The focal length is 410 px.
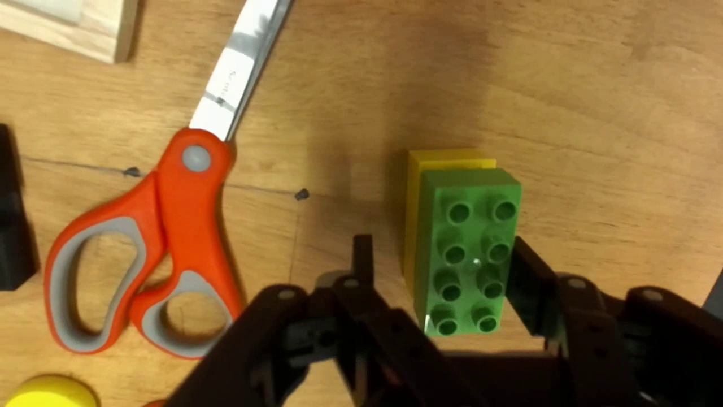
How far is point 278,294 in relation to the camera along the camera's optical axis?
0.376ft

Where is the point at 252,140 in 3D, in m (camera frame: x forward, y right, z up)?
(0.171, -0.045, 0.027)

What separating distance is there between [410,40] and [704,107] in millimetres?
139

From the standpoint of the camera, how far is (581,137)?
0.613ft

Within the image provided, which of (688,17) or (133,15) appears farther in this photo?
(688,17)

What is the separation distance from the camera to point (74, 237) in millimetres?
165

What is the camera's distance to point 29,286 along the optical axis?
182mm

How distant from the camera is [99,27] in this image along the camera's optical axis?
0.138 meters

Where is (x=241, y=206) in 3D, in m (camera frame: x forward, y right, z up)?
(0.181, -0.053, 0.000)

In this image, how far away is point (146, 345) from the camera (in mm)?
200

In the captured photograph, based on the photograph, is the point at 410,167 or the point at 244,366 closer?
the point at 244,366

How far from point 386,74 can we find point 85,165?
12.6cm

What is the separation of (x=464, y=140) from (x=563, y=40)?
5.5 cm

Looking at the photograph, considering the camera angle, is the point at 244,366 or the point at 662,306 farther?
the point at 662,306

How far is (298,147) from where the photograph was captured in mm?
174

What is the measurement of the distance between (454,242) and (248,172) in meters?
0.090

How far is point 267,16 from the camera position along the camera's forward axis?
5.81 inches

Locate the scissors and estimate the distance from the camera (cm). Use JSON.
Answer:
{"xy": [189, 204], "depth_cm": 16.6}
